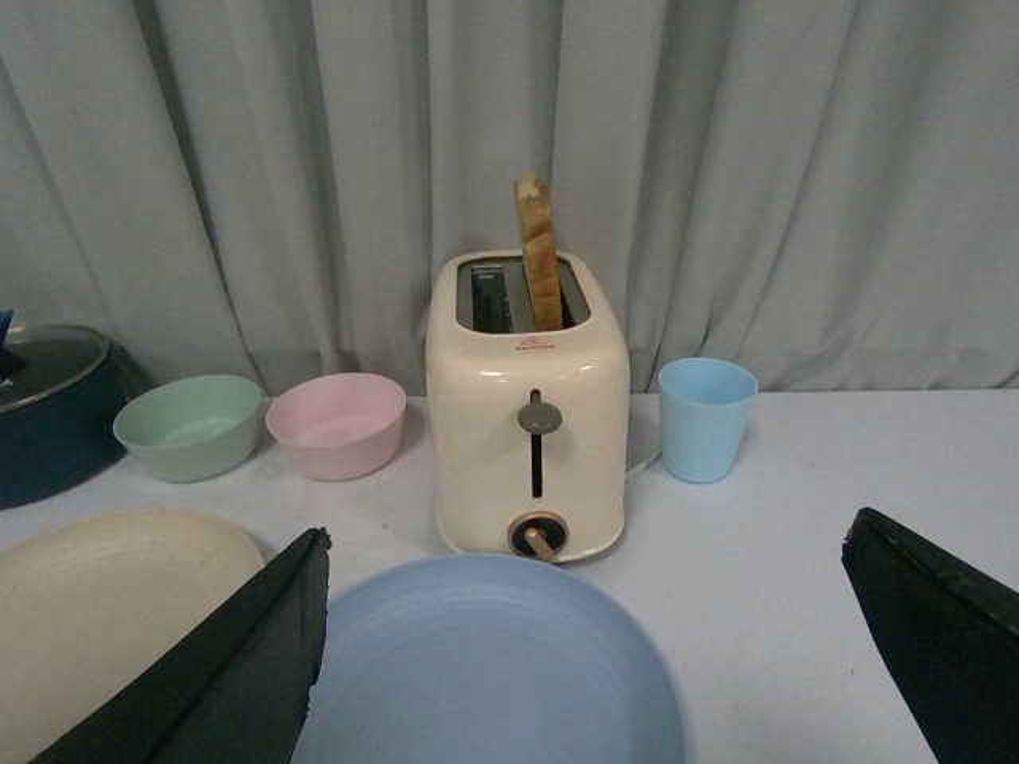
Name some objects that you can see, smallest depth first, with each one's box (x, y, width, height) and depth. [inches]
1. cream toaster: [427, 250, 202, 312]; 13.6 in
2. blue plate: [293, 554, 392, 210]; 14.6 in
3. bread slice: [514, 175, 50, 156]; 16.0 in
4. beige plate: [0, 509, 263, 255]; 16.2 in
5. blue cup: [659, 358, 99, 126]; 18.4 in
6. dark blue pot: [0, 326, 126, 183]; 19.5 in
7. gray curtain: [0, 0, 1019, 395]; 19.9 in
8. glass pot lid: [0, 325, 110, 89]; 20.9 in
9. green bowl: [113, 376, 148, 106]; 23.1 in
10. pink bowl: [266, 372, 140, 109]; 23.2 in

